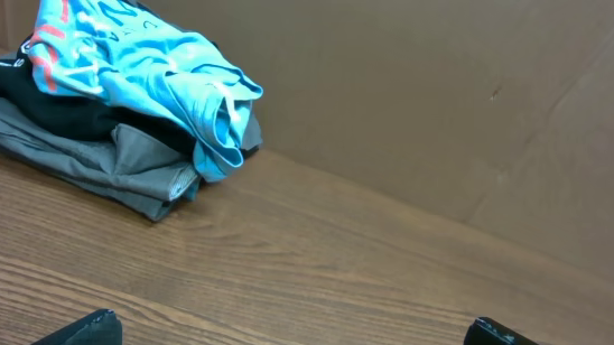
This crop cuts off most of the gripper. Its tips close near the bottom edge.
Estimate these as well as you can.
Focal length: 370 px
The distance separating the grey garment near column 129, row 168 from the fingertips is 29.9 centimeters.
